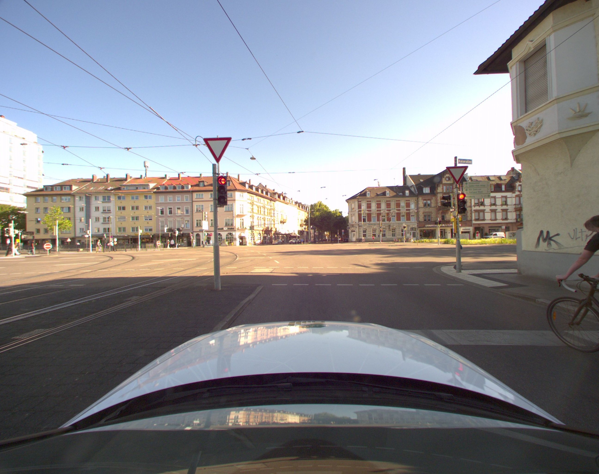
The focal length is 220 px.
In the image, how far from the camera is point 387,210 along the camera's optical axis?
2260 inches

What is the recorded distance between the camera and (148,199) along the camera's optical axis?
58641mm

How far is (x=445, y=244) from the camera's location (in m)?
27.8

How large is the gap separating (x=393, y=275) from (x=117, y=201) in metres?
72.8

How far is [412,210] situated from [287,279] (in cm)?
5723

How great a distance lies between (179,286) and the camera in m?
6.79

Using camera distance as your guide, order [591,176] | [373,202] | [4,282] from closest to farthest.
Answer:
[591,176]
[4,282]
[373,202]

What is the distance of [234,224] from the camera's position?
5788 cm

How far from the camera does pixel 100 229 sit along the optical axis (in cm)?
5856

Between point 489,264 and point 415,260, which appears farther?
point 415,260

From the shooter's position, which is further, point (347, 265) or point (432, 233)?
point (432, 233)

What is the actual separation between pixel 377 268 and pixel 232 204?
53718mm

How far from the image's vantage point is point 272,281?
754 cm

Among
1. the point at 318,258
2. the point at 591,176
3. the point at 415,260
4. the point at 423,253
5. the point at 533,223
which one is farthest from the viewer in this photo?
the point at 423,253

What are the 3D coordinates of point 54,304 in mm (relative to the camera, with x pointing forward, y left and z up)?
(5106, 5680, -1539)

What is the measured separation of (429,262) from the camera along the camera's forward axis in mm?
12341

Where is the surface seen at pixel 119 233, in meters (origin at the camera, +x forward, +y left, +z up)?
(58.47, 47.95, 0.56)

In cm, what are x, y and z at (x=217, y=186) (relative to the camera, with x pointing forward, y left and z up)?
(633, 243, 136)

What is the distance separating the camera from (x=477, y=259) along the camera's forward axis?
534 inches

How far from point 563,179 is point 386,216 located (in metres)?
53.1

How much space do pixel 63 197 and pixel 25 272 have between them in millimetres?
68778

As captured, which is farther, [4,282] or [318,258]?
[318,258]

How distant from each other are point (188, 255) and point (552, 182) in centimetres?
2228
